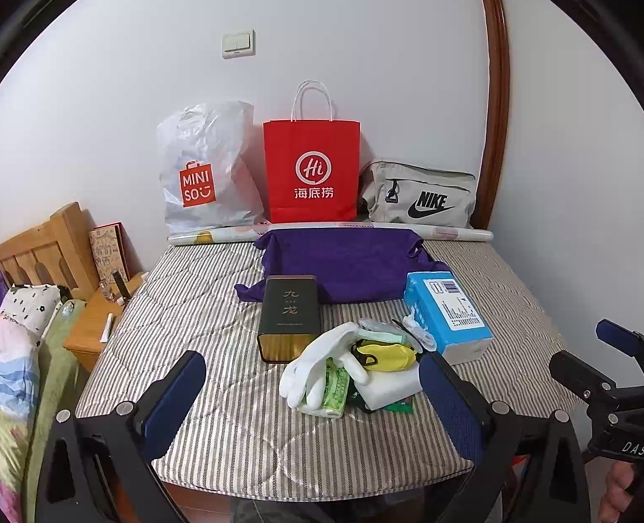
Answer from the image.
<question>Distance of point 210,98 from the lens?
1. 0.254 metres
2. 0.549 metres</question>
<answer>2</answer>
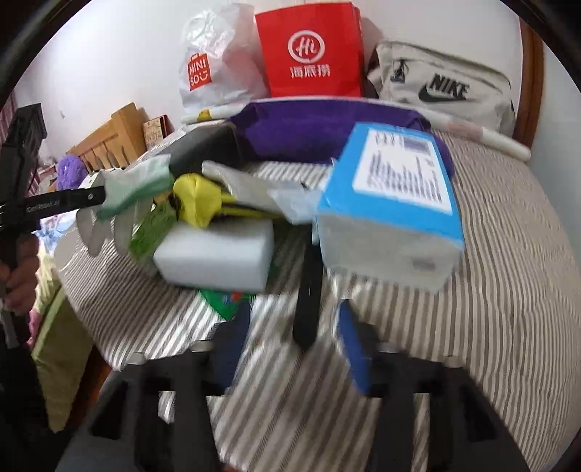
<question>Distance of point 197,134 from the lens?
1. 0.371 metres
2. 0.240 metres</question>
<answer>2</answer>
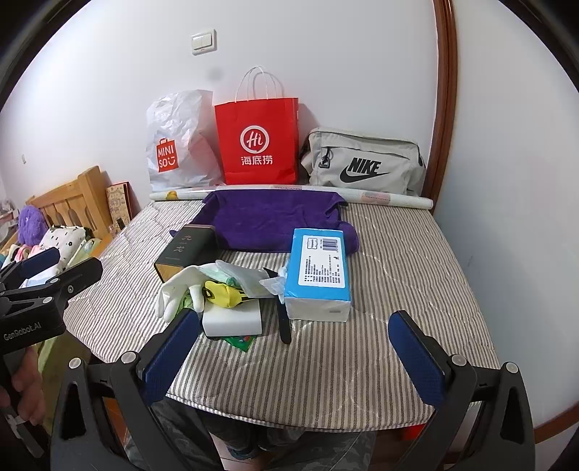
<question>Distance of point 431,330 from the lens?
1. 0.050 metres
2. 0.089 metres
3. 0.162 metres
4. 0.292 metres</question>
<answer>4</answer>
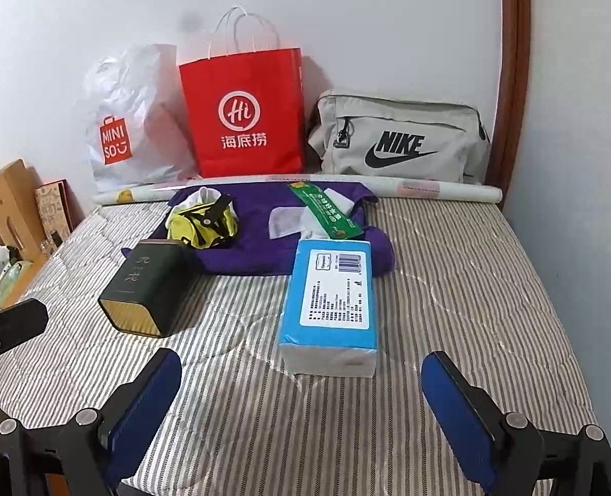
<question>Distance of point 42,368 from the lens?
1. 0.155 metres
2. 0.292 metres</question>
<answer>2</answer>
